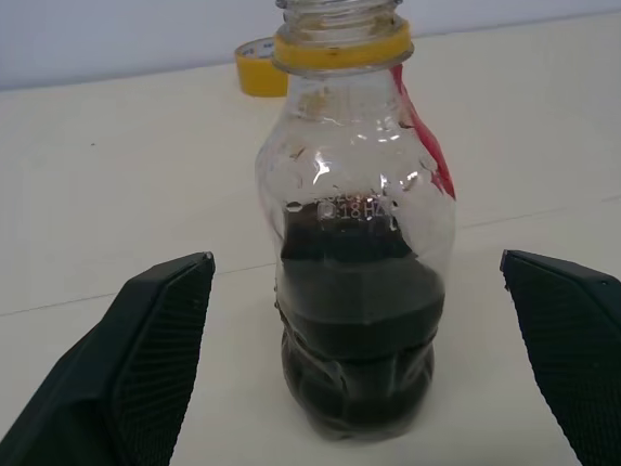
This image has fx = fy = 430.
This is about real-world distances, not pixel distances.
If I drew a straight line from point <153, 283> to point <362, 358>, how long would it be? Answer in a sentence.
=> Point <362, 358> lies at a distance from point <153, 283> of about 7 centimeters.
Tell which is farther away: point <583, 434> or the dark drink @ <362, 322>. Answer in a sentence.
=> Of point <583, 434> and the dark drink @ <362, 322>, the one sitting further away is the dark drink @ <362, 322>.
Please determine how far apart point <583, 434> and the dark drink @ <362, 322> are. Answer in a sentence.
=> Point <583, 434> and the dark drink @ <362, 322> sit about 6 centimeters from each other.
